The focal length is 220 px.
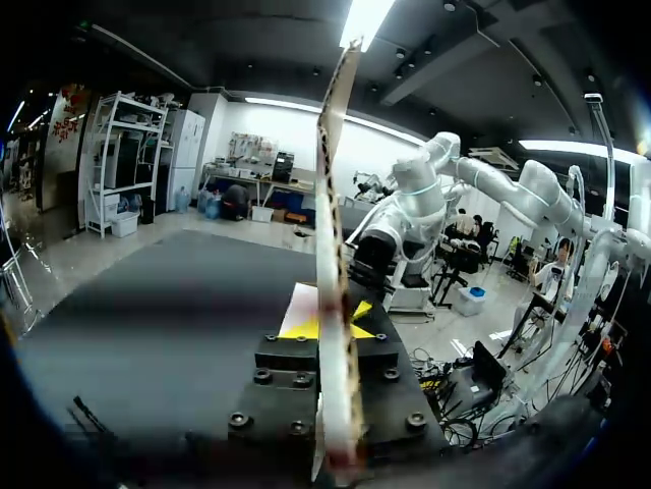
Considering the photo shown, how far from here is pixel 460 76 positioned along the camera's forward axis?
7.193 ft

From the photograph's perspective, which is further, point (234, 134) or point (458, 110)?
point (234, 134)

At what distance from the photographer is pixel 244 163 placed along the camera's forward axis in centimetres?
446.3

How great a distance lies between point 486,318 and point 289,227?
11.754ft

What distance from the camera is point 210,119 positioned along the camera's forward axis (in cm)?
361.2

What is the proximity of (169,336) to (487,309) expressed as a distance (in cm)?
336.4

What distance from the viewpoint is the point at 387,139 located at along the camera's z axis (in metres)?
4.66

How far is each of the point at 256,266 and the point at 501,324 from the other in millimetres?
2983

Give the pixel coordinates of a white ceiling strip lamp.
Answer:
(364, 20)

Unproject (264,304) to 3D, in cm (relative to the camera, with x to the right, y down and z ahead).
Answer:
(-12.5, 13.1, 40.7)

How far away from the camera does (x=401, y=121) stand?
419.1 cm

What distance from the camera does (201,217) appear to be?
3340 millimetres

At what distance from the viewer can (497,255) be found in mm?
5174

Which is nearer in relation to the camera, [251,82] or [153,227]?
[153,227]

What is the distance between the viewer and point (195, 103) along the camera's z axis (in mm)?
3448

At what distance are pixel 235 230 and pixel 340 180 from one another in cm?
264.2

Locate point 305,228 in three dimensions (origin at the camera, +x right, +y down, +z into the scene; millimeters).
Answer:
(-406, -191, 4037)

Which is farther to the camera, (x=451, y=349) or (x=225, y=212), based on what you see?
(x=225, y=212)
